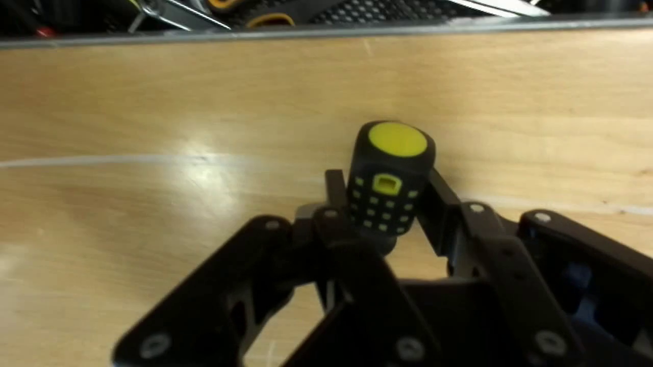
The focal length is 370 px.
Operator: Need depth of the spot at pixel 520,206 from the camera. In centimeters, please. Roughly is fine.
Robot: 17
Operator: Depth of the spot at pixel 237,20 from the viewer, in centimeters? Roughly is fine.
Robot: 26
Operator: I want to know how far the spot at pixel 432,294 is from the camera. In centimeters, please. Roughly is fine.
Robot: 9
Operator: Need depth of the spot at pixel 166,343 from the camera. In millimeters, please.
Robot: 75
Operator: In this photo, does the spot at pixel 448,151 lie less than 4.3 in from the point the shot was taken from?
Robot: nope
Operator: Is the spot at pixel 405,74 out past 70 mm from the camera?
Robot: yep
